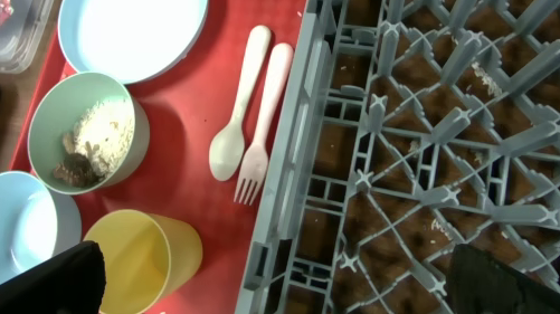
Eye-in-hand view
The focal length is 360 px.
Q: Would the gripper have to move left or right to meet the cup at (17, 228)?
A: That's left.
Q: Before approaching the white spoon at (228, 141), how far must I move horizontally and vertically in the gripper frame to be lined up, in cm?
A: The gripper should go 5 cm to the left and 8 cm down.
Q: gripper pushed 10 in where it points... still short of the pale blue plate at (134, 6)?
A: yes
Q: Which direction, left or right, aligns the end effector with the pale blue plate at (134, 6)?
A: My answer: left.
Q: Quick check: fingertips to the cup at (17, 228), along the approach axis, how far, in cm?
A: Approx. 23 cm.
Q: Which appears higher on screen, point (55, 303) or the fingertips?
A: The fingertips are higher in the photo.
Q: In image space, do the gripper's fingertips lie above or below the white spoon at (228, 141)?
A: In the photo, the gripper's fingertips are below the white spoon at (228, 141).
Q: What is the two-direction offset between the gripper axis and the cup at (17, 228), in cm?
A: The in-plane displacement from the gripper axis to the cup at (17, 228) amounts to 28 cm to the left and 19 cm down.
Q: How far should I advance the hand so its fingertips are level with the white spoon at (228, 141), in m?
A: 0.24 m.
